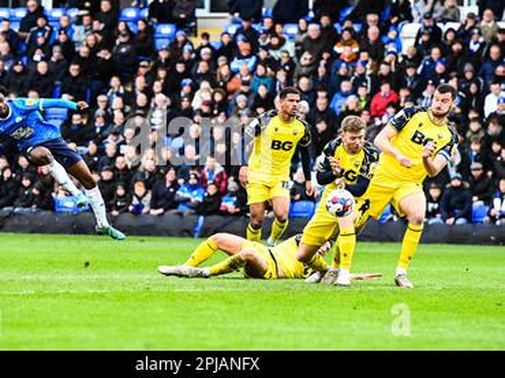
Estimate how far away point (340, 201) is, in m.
14.602
